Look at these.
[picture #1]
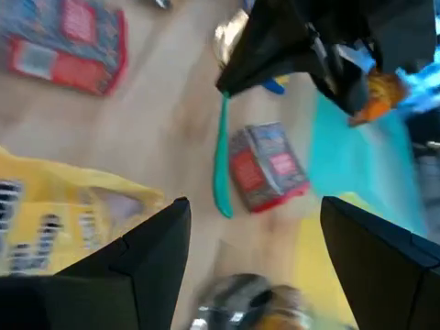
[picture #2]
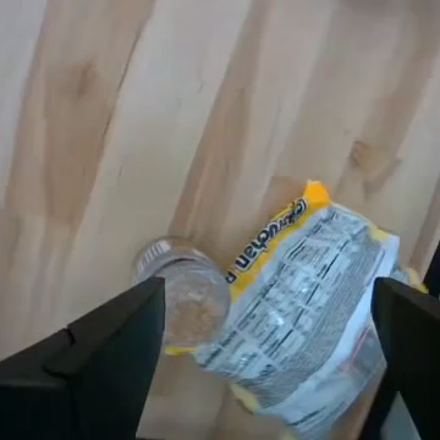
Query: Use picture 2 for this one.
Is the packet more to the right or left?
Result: Right
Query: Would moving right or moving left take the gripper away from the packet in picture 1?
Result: Right
